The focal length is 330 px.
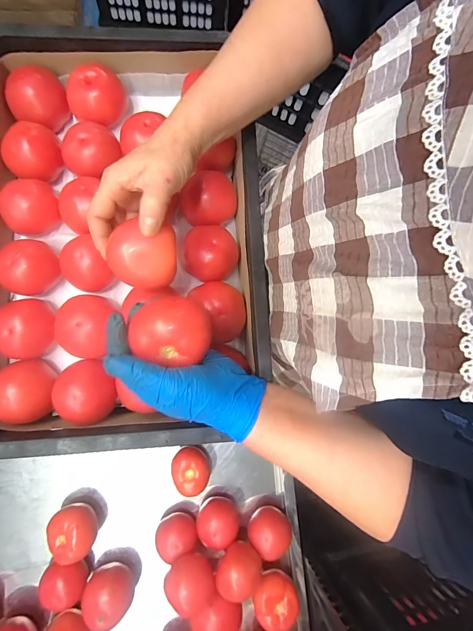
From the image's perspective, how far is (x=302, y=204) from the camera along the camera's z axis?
11.18 inches

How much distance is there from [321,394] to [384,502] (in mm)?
112

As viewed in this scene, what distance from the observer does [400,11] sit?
20.7 centimetres

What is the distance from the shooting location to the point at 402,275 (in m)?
0.207

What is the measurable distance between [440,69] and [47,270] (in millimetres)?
399

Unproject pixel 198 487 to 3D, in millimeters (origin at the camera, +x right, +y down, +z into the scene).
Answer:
(-62, 269, 537)

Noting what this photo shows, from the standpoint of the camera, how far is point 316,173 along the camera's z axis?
25.7 cm

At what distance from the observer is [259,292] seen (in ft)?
1.226

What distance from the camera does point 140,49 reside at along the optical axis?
0.390 metres

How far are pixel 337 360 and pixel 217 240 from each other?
20.2 centimetres

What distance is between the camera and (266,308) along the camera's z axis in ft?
1.217

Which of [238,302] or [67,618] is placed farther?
[67,618]

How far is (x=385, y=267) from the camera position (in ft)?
0.707

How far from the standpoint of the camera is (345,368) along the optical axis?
0.802 feet

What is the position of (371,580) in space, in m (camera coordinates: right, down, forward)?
(0.198, 0.387, 0.521)

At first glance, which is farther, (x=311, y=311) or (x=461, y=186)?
(x=311, y=311)

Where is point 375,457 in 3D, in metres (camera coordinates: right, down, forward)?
(0.116, 0.118, 0.290)

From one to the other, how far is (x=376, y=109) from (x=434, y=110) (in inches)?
1.61

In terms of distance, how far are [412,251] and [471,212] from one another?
0.125 ft

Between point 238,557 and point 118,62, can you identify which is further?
point 238,557

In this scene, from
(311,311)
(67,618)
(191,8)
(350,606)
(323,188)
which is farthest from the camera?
(191,8)

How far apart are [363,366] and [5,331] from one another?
35.4 centimetres

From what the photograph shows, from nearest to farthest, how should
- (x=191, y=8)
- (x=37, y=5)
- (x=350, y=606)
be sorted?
(x=350, y=606), (x=191, y=8), (x=37, y=5)
